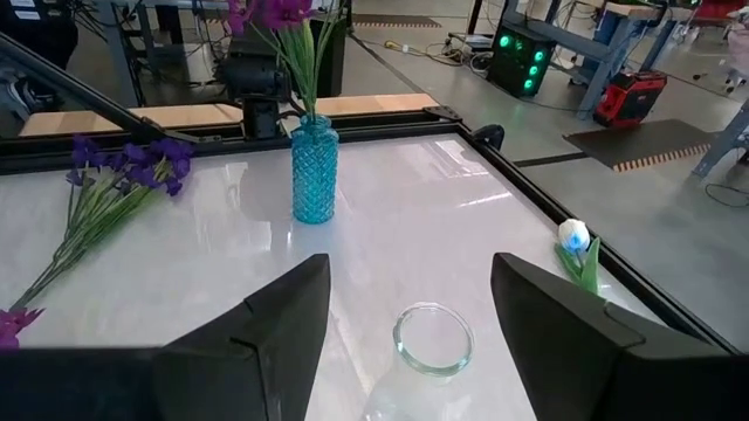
Please report the left/right offset of the blue vase at column 313, row 172 from the gripper. Answer in meters. 0.082 m left
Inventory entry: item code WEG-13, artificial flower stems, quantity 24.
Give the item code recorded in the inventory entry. WEG-13
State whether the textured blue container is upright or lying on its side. The textured blue container is standing upright.
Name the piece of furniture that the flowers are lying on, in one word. Table
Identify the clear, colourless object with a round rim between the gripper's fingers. It is a clear glass vase or bottle with an open top.
